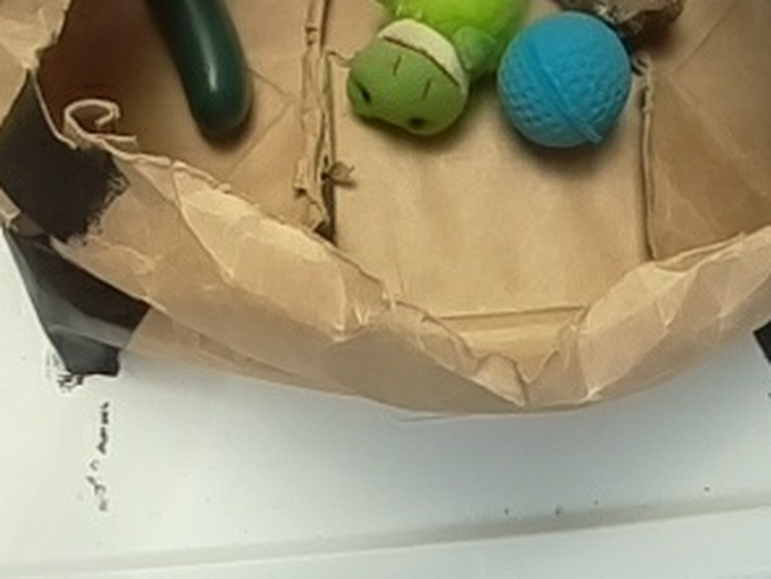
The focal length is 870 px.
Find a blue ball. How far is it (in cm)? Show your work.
Position in the image: (565, 74)
Endpoints: (565, 14), (565, 148)
Size in pixels = 148 - 14 = 134 px
Actual size ≈ 4.0 cm
Depth = focal length * actual size / size in pixels = 870 * 4.0 / 134 = 26.0 cm
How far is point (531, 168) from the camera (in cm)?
28.9
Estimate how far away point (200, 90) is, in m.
0.279
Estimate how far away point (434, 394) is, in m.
0.175
